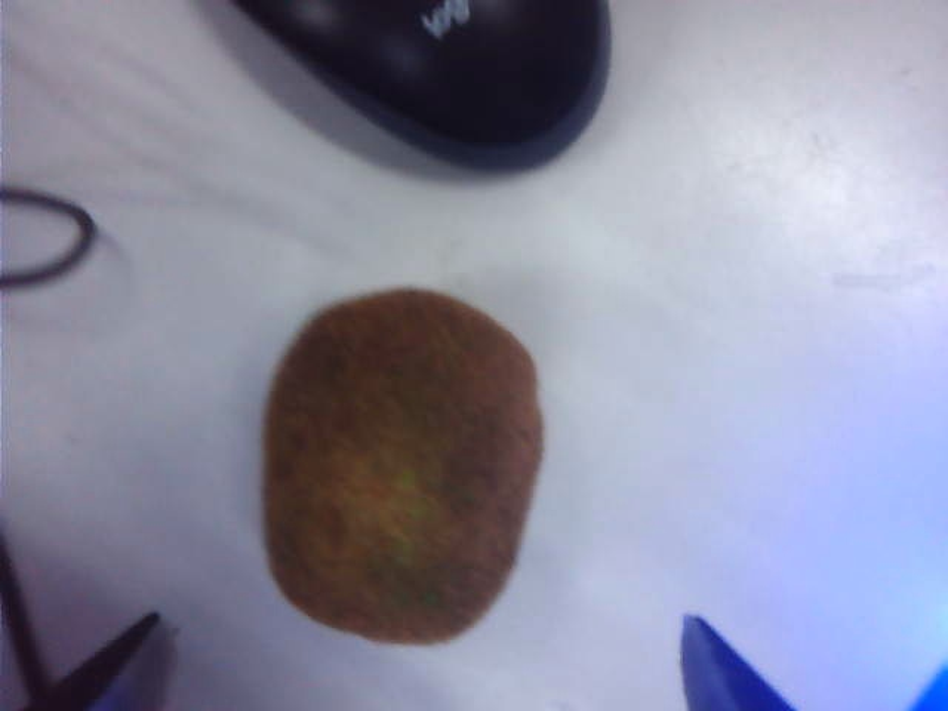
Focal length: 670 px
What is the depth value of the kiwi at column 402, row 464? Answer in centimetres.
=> 11.5 centimetres
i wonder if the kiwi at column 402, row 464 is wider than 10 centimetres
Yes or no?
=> no
